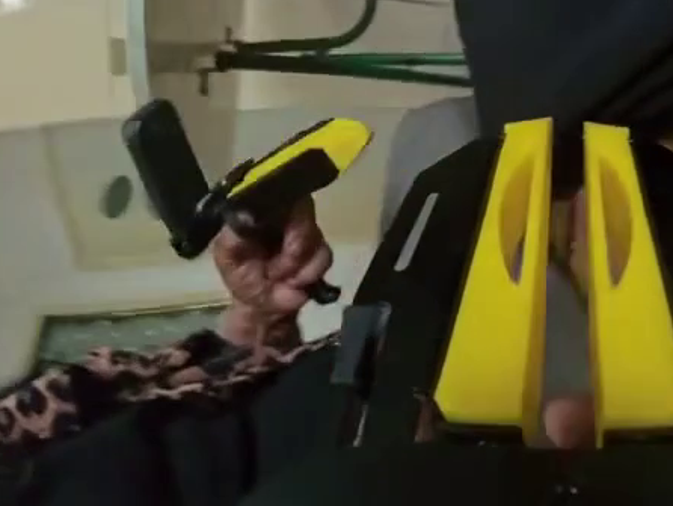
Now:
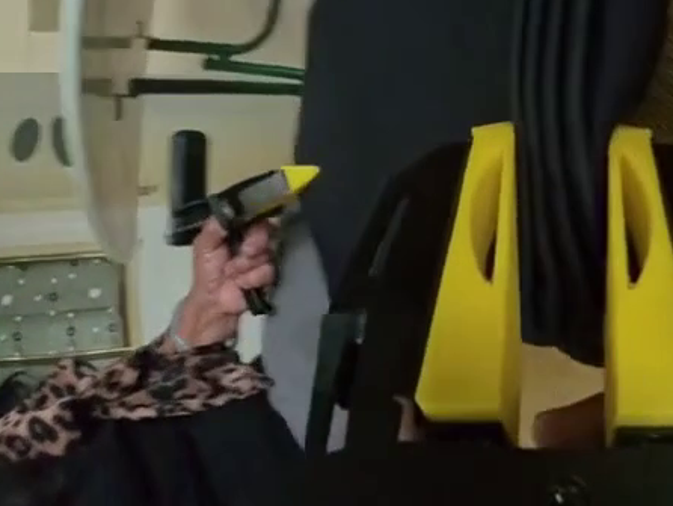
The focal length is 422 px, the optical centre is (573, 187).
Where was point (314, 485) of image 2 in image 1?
on the gripper
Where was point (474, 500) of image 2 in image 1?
on the gripper
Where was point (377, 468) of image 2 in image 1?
on the gripper
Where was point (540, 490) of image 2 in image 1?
on the gripper
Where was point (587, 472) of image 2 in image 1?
on the gripper
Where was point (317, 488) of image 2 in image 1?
on the gripper
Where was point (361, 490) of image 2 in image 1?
on the gripper
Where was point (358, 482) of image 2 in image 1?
on the gripper
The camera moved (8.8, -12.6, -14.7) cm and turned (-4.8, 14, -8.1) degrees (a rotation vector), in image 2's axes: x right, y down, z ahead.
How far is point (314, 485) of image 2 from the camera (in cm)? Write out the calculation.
Same point in image 1: it moves with the camera, so can't triangulate
Estimated depth: about 4.4 cm
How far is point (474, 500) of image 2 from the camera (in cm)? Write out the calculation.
Same point in image 1: it moves with the camera, so can't triangulate
Estimated depth: about 4.5 cm
